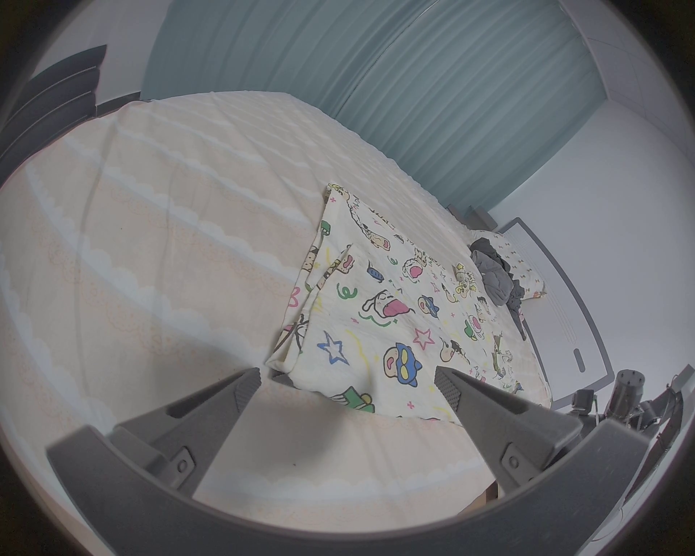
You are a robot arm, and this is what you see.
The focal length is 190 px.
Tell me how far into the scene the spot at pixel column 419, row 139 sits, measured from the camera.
114.2 cm
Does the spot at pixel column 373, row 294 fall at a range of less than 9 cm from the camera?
nope
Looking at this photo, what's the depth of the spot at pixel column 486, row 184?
139.4 cm
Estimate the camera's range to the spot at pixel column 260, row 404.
9.1 cm
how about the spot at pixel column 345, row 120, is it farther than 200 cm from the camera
nope
